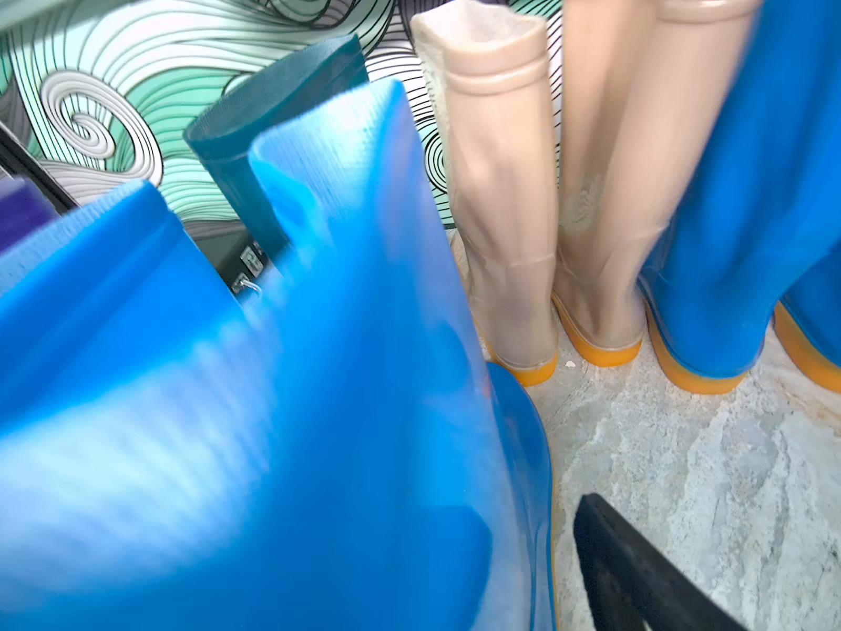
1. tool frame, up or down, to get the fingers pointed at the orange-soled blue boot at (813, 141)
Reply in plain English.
In the gripper's own frame, the vertical direction toward the orange-soled blue boot at (813, 141) is up.
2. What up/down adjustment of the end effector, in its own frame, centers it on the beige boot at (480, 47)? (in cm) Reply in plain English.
The gripper's vertical error to the beige boot at (480, 47), expressed in its own frame, is 11.7 centimeters up.
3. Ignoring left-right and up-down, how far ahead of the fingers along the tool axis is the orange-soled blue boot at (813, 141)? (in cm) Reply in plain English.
To be level with the orange-soled blue boot at (813, 141), the gripper must still advance 10.9 centimeters.
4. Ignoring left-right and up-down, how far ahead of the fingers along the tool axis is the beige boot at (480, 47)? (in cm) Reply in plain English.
To be level with the beige boot at (480, 47), the gripper must still advance 13.1 centimeters.
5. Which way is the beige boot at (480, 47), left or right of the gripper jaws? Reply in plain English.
To reach the beige boot at (480, 47), the hand has to go right.
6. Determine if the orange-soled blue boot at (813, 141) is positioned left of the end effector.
No
